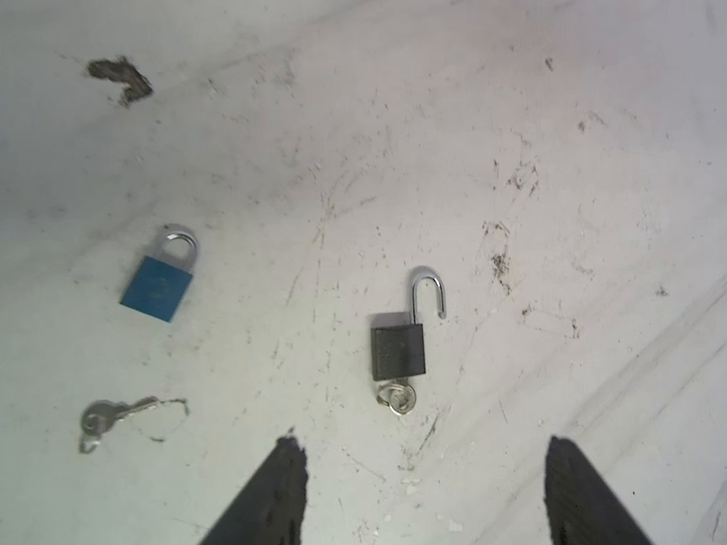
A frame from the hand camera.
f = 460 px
<question>Are the jaws located right of the loose key located at x=106, y=418 in this frame? Answer yes or no.</question>
<answer>yes</answer>
<question>State whether the black padlock located at x=397, y=352 appears to the right or left of the fingertips in the image.</question>
<answer>left</answer>
